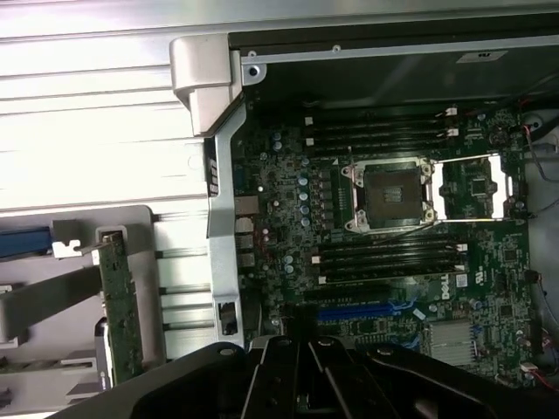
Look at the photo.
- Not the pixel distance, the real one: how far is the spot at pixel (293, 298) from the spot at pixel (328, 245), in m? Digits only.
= 0.066
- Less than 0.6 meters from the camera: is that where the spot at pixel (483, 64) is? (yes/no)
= Yes.
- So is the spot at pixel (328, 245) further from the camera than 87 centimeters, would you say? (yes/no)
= No.
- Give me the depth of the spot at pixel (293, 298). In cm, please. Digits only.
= 35.6
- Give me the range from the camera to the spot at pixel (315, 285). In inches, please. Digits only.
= 14.0
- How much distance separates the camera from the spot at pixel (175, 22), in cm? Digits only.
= 36.4
